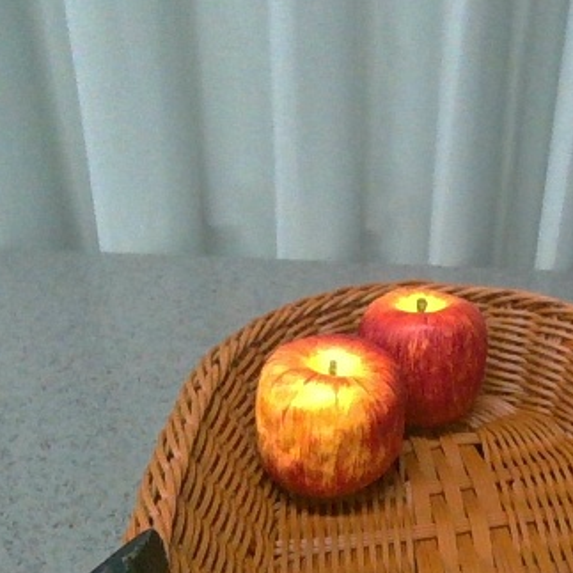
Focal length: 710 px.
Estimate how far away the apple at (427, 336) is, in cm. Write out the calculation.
Real span: about 7.3 cm
Endpoints: (401, 288), (467, 410)
Apparent span = sqrt((467 - 401)^2 + (410 - 288)^2) = 139 px
Distance = focal length * real span / apparent span = 710 * 7.3 / 139 = 37.3 cm
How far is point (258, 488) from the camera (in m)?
0.32
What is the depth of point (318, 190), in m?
0.63
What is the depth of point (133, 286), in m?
0.58
